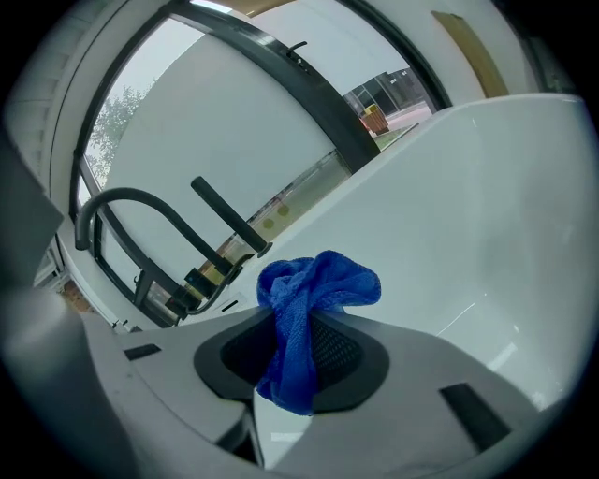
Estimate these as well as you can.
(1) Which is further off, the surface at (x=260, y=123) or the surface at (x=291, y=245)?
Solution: The surface at (x=260, y=123)
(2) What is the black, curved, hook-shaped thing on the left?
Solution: A faucet
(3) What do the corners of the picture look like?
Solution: Dark, from the round lens view
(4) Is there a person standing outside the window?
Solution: No
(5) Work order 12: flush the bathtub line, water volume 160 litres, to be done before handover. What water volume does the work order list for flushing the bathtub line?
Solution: The work order lists a water volume of 160 litres.
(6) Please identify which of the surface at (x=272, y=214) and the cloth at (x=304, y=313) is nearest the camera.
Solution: The cloth at (x=304, y=313)
